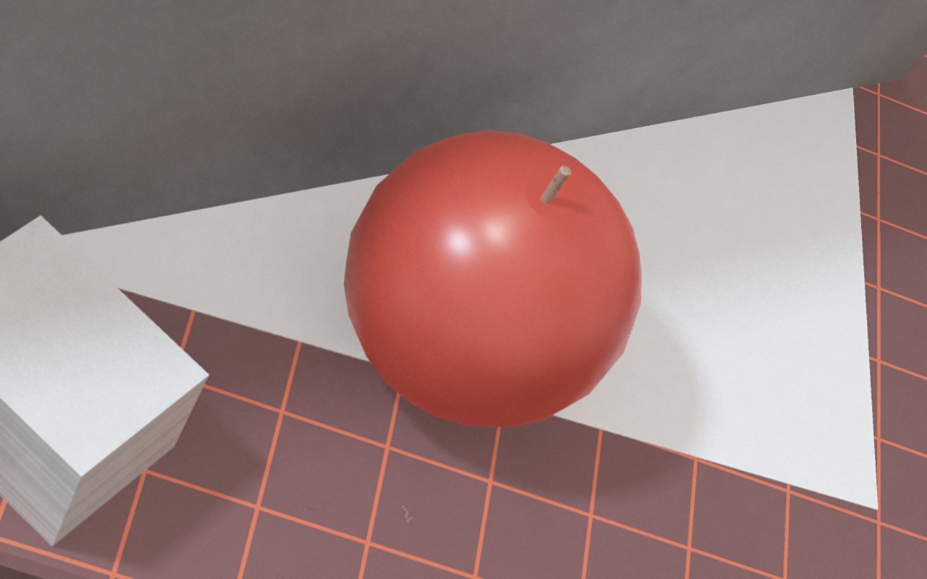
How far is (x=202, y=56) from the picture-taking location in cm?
37.3

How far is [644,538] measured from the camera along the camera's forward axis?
42.0cm

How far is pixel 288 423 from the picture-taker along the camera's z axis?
403mm

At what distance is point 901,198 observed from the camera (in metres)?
0.521

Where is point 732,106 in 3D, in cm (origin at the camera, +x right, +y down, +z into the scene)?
(7.7, -5.2, 51.3)

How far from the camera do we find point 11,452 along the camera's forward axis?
1.165ft

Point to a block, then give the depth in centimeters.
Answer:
(79, 383), 35.4 centimeters

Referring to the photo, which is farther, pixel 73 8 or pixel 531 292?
pixel 531 292

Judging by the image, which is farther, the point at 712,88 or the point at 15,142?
the point at 712,88

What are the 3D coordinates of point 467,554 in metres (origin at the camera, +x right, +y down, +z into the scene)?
(0.001, 0.059, 0.400)

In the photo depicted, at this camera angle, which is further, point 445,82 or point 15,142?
point 445,82

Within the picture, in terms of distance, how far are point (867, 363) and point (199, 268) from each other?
0.181 m

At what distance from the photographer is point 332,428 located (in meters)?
0.406

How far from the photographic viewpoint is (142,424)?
0.354 m

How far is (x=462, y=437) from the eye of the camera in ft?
1.370

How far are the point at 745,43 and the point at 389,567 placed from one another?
7.12 inches

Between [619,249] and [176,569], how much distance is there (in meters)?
0.116

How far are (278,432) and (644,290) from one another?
113mm
